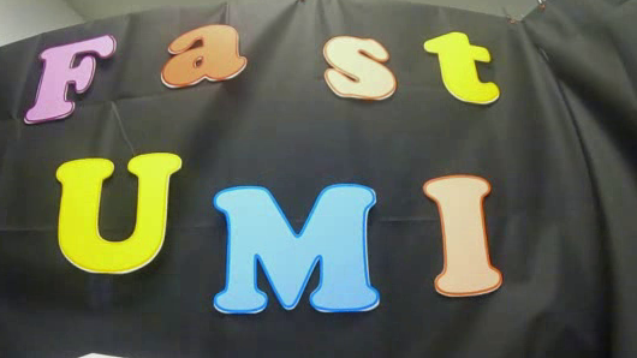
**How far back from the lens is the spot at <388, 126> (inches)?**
Roughly 35.2 inches from the viewpoint.

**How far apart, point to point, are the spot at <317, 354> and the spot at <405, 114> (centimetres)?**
Straight line: 64.5 centimetres.

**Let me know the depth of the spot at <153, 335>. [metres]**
I'd say 0.693 metres.

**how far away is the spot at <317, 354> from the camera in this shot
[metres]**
0.715 metres from the camera.

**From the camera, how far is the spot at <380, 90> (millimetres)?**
It's about 924 millimetres away.

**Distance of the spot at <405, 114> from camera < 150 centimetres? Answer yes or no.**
yes

